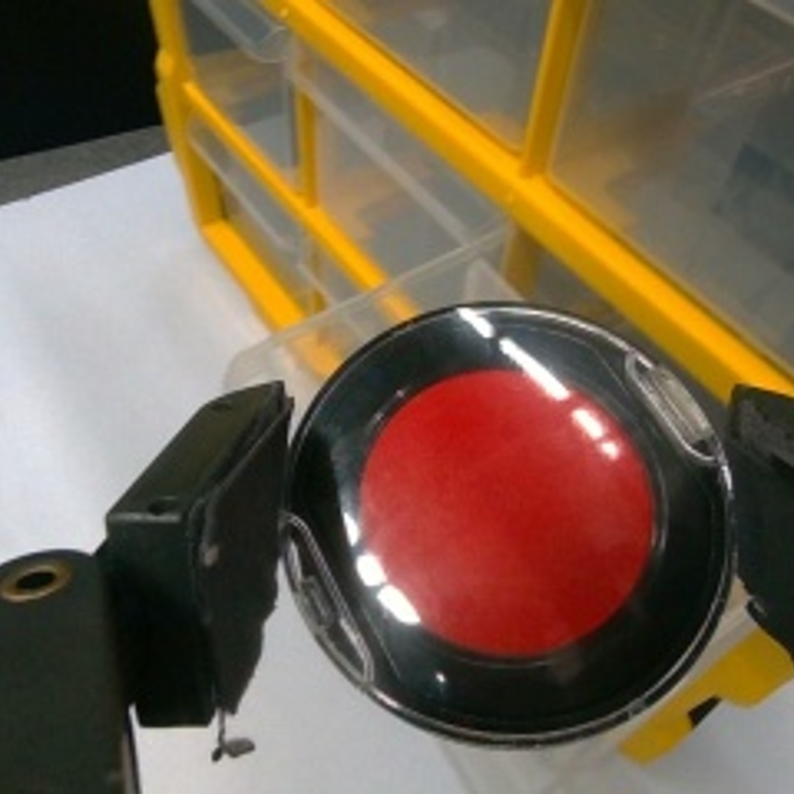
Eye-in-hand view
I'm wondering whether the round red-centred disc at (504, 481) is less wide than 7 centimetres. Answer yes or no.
Yes.

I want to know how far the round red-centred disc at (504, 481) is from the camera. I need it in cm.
Somewhere near 8 centimetres.

